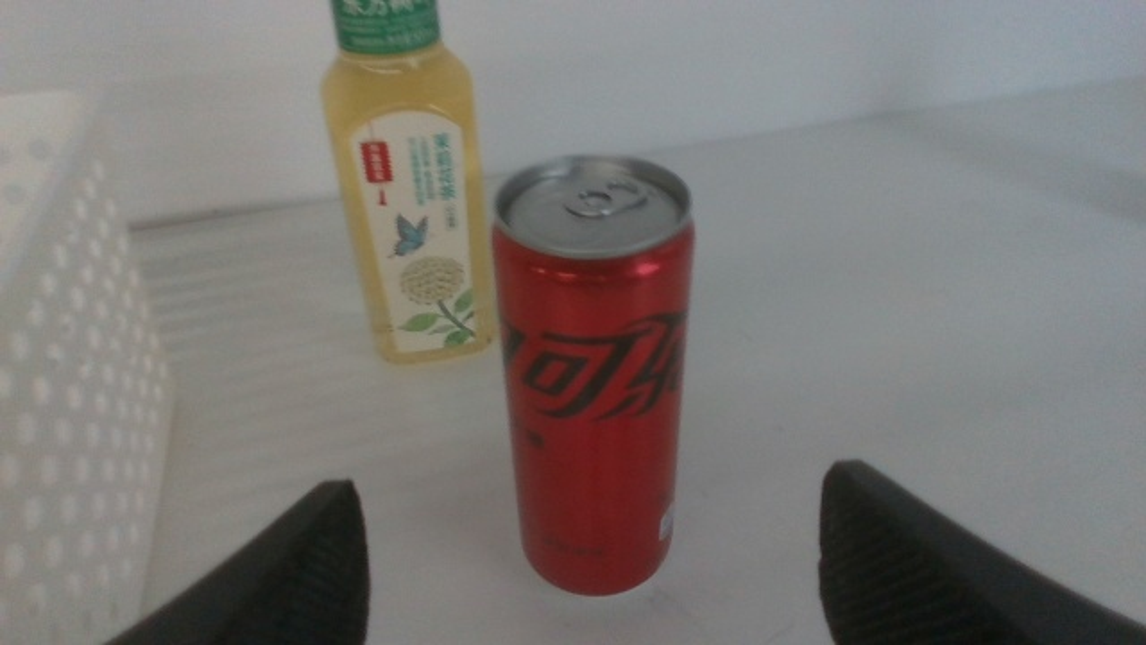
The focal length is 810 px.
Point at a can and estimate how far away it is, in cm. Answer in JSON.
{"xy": [595, 359], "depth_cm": 21.9}
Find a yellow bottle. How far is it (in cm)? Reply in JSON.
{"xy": [410, 197], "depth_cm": 34.0}
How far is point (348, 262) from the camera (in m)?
0.48
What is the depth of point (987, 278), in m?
0.45
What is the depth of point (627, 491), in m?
0.26
